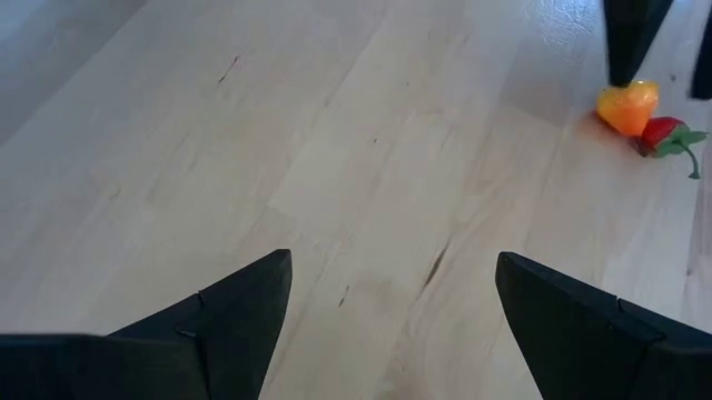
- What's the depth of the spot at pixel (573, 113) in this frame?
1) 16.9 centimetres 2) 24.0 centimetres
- 2) 24.0 centimetres
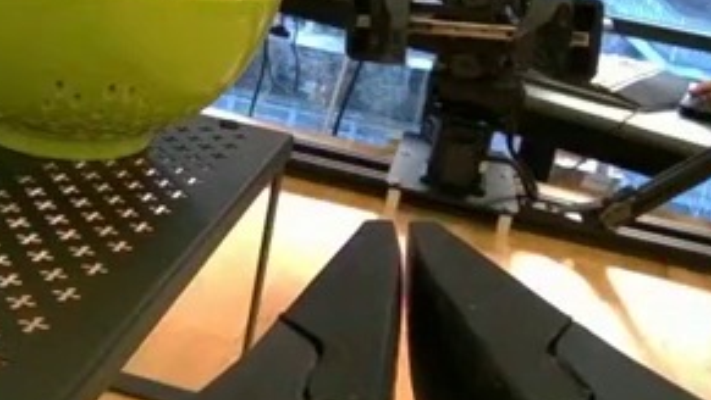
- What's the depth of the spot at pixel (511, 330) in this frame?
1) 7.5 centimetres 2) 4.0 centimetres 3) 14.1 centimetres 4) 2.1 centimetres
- 1) 7.5 centimetres
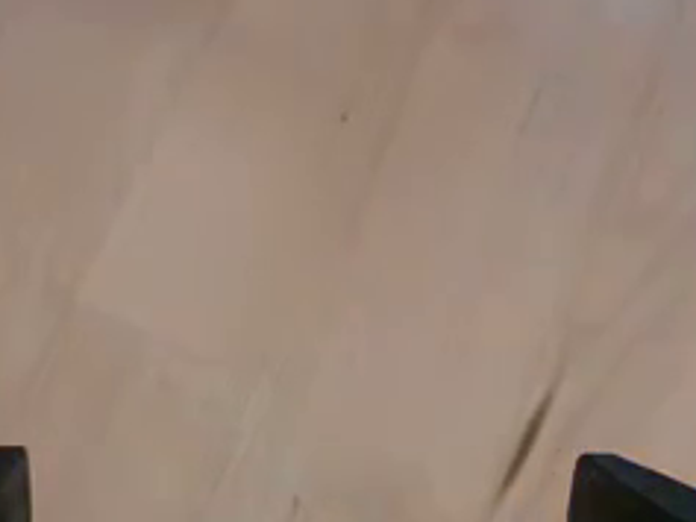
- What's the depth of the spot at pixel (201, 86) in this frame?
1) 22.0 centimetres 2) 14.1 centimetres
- 1) 22.0 centimetres
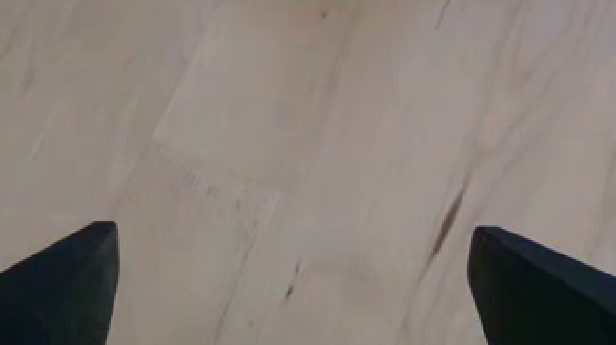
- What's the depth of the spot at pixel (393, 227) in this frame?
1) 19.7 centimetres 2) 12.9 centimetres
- 1) 19.7 centimetres
